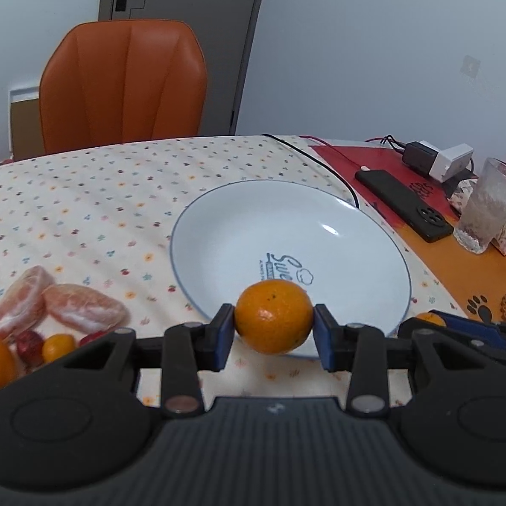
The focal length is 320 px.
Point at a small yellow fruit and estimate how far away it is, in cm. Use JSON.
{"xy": [57, 347], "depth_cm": 16.7}
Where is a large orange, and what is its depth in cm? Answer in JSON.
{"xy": [273, 317], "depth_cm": 13.4}
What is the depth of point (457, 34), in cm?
63.9
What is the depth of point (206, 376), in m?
0.200
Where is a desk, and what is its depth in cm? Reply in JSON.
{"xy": [66, 207], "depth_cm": 29.4}
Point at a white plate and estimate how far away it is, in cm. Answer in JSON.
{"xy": [236, 224], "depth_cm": 30.9}
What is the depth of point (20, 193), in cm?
29.4
